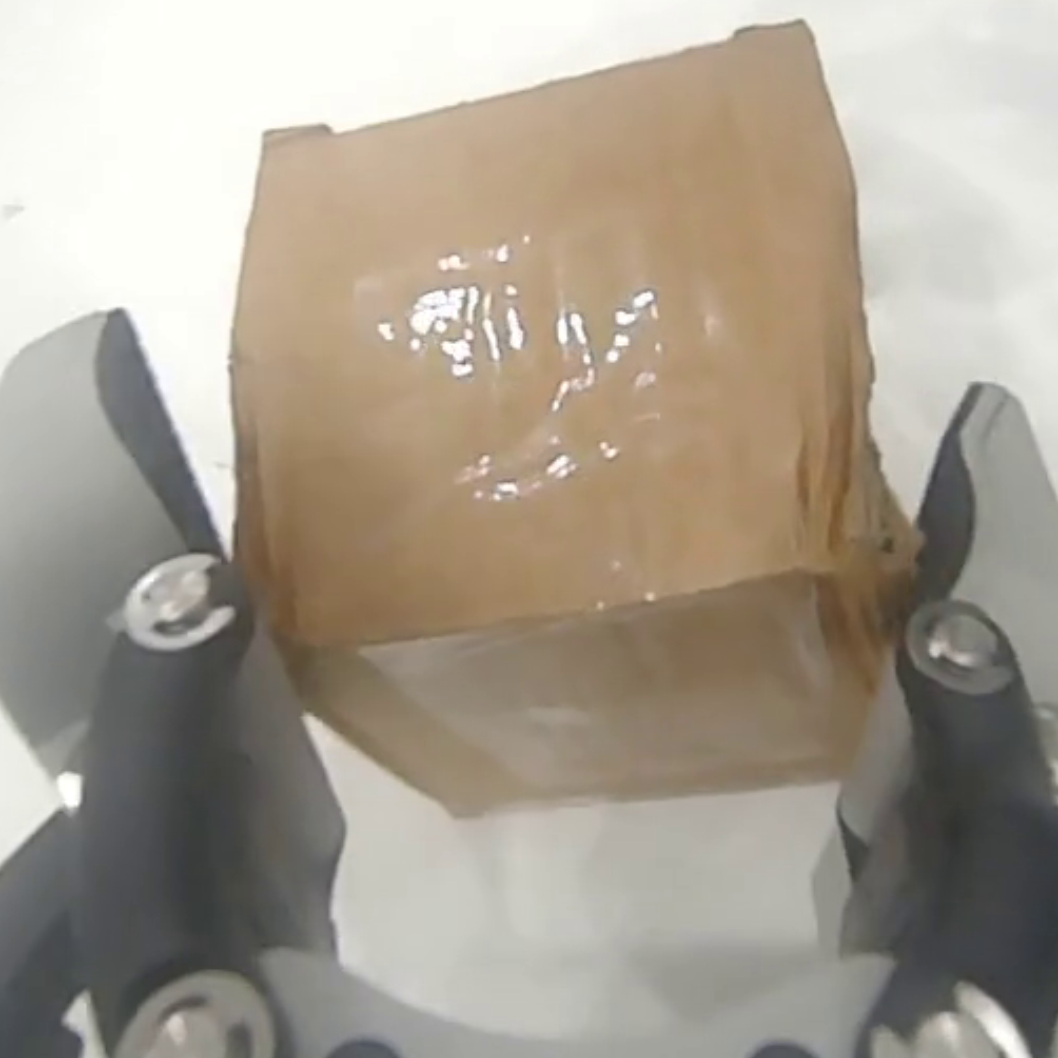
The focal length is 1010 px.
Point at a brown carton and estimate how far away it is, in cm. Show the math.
Location: (574, 523)
Endpoints: (239, 497), (869, 389)
Size in pixels = sqrt((869 - 239)^2 + (497 - 389)^2) = 639 px
True size: about 7.0 cm
Distance = focal length * true size / size in pixels = 1010 * 7.0 / 639 = 11.1 cm
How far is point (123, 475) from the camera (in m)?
0.092
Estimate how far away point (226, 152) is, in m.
0.293
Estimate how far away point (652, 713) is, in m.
0.126
